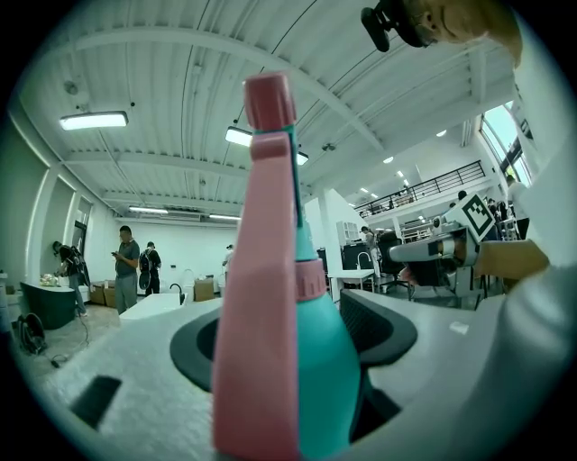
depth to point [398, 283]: 211 centimetres
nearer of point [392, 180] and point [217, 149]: Point [217, 149]
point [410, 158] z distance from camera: 414 centimetres
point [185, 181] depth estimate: 252 centimetres
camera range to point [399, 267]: 213 centimetres
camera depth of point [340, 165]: 264 centimetres
